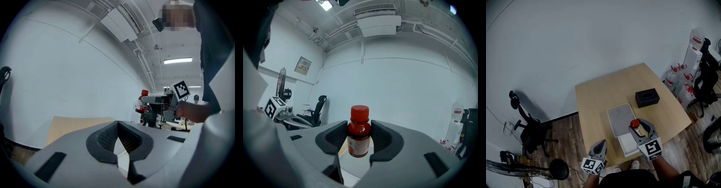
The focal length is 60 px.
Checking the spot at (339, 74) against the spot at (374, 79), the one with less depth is the spot at (374, 79).
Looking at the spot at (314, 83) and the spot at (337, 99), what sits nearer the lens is the spot at (337, 99).
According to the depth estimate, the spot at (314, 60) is 154 centimeters from the camera.
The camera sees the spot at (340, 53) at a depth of 160 centimeters.
